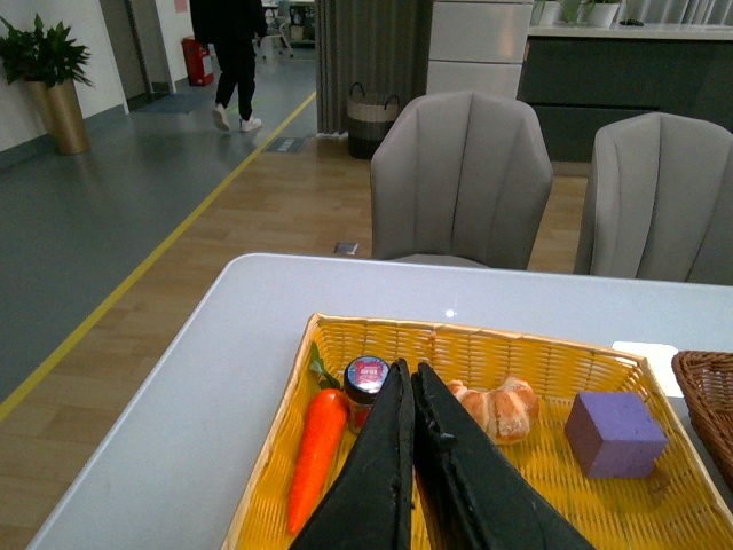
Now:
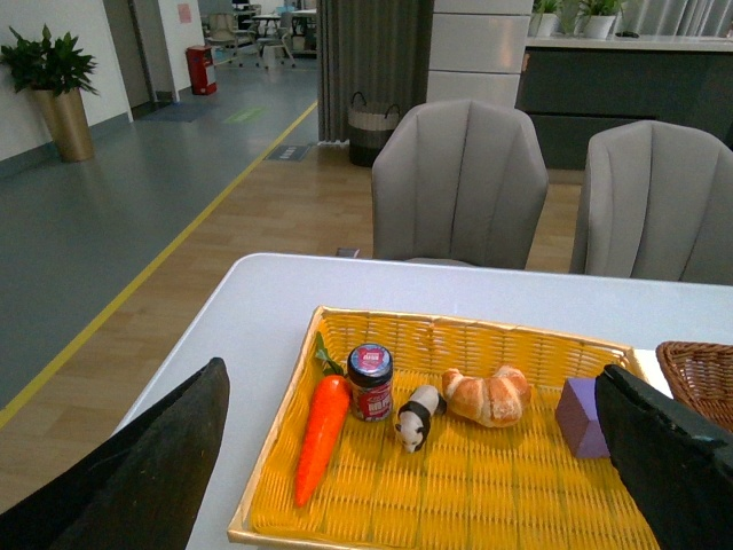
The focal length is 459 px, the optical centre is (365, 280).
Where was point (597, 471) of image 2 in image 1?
[610, 492]
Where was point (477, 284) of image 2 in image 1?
[480, 286]
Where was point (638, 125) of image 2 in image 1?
[646, 117]
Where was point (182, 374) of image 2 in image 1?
[171, 384]
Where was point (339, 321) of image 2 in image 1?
[335, 329]
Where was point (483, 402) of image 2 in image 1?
[489, 418]
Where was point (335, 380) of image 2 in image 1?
[330, 395]
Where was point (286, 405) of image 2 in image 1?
[278, 424]
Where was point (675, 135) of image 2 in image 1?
[685, 128]
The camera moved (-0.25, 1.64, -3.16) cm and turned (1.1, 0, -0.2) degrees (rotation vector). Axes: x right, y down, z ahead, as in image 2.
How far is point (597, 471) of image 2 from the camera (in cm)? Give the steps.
Same point in image 1: (610, 492)
Lens distortion: small
Without the rotation = (610, 492) rotated by (-1.1, 0, 0.2) degrees = (611, 504)
Parallax in y = 504 - 471 = 33 px
Pixels from centre = 504 - 280 = 224 px
Depth = (focal length × move down - pixels from centre × move ahead) / parallax = (459 × 1.64 - 224 × (-3.16)) / 33 = (752.76 - (-707.84)) / 33 = 1460.6 / 33 = 44.3 cm
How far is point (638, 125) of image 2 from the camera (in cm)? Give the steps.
Same point in image 1: (646, 117)
Lens distortion: small
Without the rotation = (646, 117) rotated by (-1.1, 0, 0.2) degrees = (645, 128)
Parallax in x = 645 - 638 = 7 px, too small to triangulate
Estimated depth ≈ 101.5 cm
